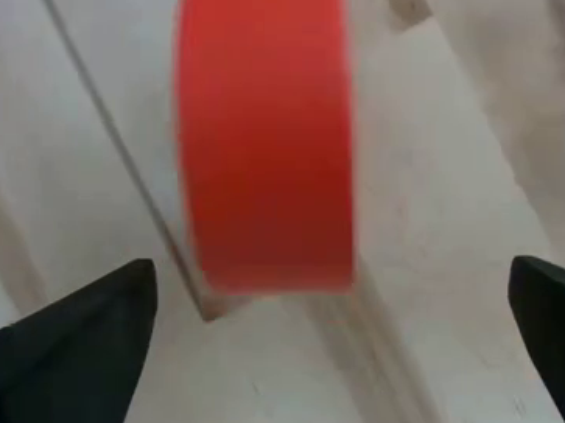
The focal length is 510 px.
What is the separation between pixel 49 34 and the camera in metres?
0.132

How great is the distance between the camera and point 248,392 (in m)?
0.132

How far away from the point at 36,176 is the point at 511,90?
12.4 cm

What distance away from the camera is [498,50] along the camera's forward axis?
125 mm

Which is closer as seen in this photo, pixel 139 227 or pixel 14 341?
pixel 14 341

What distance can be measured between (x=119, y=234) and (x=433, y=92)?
88mm

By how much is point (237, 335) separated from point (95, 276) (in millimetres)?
40

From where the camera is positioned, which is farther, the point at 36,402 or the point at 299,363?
the point at 299,363

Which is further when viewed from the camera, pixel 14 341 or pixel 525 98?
pixel 525 98

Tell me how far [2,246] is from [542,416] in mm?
147

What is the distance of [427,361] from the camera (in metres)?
0.129

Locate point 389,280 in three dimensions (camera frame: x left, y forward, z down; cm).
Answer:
(-2.7, 12.9, 1.8)

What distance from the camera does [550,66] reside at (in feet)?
0.406

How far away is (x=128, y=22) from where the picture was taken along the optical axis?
0.427ft

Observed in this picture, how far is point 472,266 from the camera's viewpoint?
0.418ft

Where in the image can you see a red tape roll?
[268, 125]

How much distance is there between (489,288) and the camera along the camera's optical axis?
0.127 metres

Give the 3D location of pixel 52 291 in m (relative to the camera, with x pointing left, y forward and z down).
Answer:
(0.060, 0.134, 0.021)
